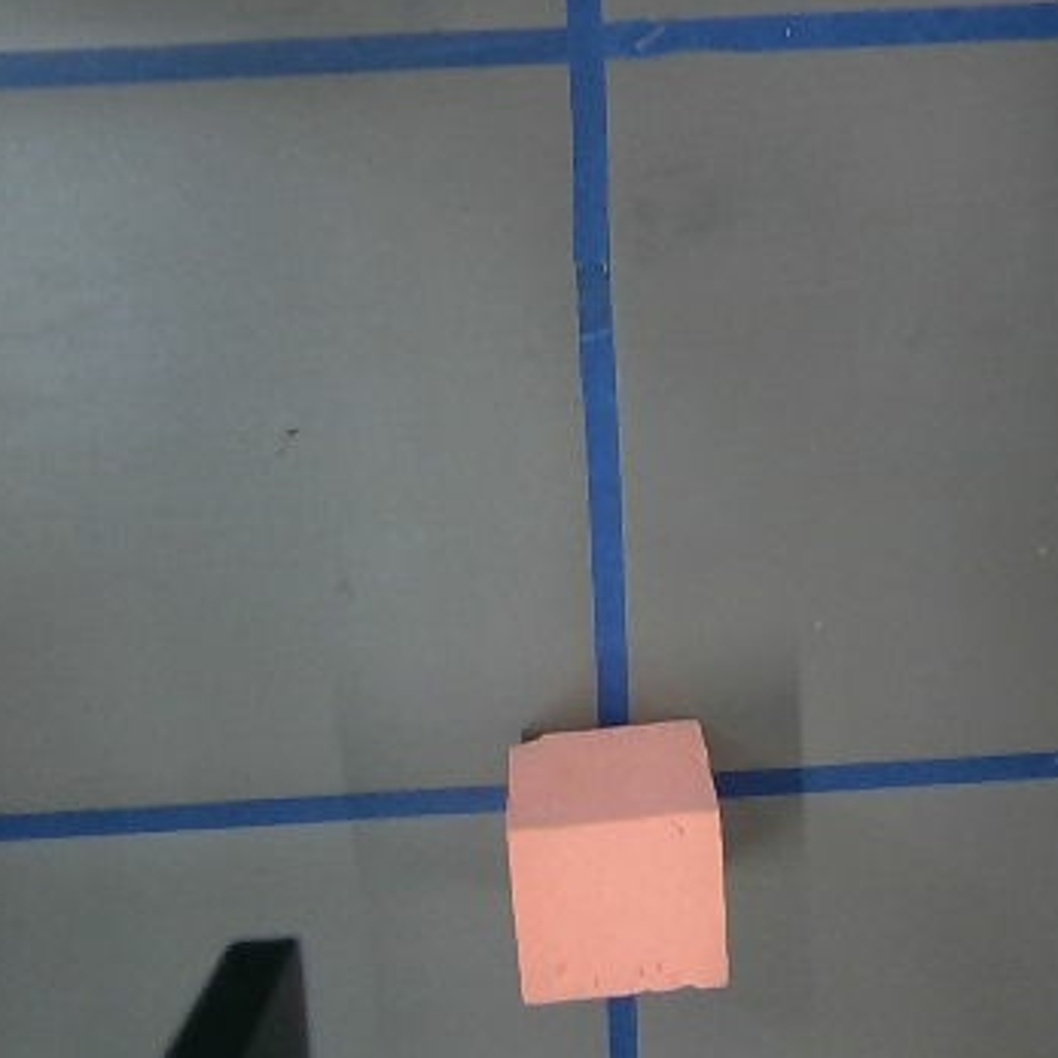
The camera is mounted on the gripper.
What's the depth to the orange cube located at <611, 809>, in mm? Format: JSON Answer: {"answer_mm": 407}
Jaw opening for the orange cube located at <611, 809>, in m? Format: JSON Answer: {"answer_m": 0.060}
